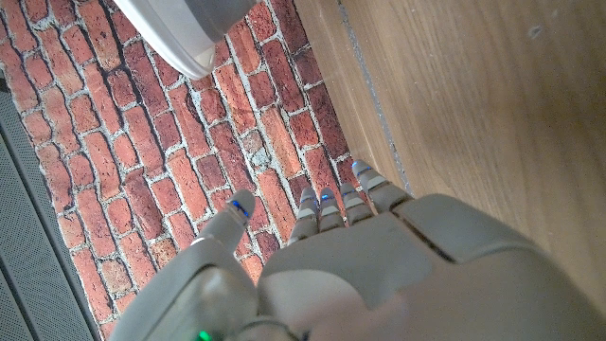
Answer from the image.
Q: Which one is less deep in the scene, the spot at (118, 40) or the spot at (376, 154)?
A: the spot at (376, 154)
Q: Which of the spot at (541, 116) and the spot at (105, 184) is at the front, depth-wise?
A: the spot at (541, 116)
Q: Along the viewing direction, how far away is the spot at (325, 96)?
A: about 55.2 centimetres
